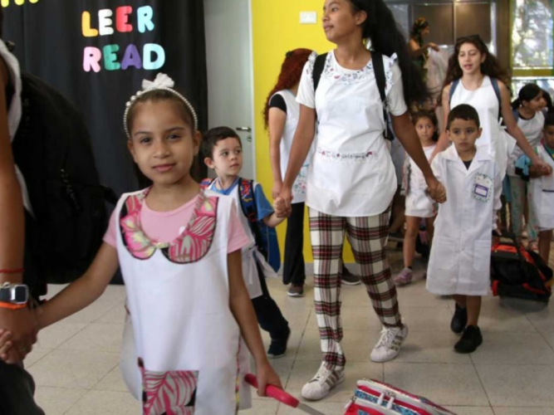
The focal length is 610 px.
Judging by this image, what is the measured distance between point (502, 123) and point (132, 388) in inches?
133

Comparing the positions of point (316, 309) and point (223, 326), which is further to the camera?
point (316, 309)

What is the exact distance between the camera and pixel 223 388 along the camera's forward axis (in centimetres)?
136

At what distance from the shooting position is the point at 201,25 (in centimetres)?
458

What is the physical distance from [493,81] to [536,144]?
1.25 metres

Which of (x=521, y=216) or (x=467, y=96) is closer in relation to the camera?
(x=467, y=96)

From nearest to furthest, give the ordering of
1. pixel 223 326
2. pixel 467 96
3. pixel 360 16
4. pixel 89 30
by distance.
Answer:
pixel 223 326, pixel 360 16, pixel 467 96, pixel 89 30

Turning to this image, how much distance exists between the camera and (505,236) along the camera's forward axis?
3.21 m

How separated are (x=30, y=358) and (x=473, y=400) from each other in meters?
2.08

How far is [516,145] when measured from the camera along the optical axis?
168 inches

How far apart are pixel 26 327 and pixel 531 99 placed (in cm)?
421

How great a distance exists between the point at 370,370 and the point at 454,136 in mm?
1203

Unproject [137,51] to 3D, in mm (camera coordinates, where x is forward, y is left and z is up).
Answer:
(4482, 1019, 1137)

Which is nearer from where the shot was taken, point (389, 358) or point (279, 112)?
point (389, 358)

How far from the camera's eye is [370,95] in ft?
8.03

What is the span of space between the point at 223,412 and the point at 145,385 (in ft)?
0.61

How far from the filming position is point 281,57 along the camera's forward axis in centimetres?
457

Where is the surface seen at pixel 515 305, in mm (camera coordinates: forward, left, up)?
(3696, -1447, -593)

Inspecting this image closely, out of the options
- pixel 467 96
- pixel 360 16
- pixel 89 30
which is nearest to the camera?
pixel 360 16

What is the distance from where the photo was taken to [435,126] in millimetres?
4637

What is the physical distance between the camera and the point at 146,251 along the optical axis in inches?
52.6

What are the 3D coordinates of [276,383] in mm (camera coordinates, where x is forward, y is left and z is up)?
(1382, 2, -397)

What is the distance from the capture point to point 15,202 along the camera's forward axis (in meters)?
1.19
